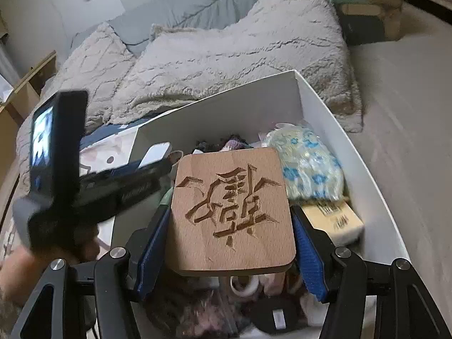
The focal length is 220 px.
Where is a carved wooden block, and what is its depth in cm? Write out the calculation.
Location: (231, 220)
Opposite edges: (171, 215), (288, 209)
Apparent size = √((288 − 171)² + (215 − 209)²) = 117 px
Physical size ≈ 6.0 cm
Distance = focal length × physical size / apparent size = 220 × 6.0 / 117 = 11.3 cm
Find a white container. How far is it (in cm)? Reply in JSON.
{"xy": [250, 109], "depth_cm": 33.3}
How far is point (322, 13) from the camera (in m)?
0.351
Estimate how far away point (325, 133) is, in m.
0.252
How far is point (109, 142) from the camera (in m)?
0.515
